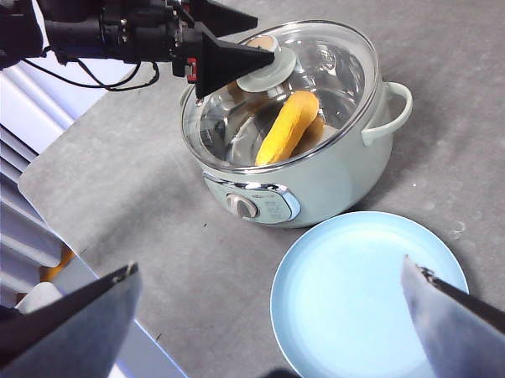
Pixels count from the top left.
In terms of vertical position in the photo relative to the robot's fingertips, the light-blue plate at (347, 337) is further down.
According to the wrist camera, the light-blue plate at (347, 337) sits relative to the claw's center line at 19.9 cm down.
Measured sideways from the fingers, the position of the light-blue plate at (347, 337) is 7.5 cm right.
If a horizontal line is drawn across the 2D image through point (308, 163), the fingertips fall below it.
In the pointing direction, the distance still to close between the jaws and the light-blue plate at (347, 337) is 19.5 cm.
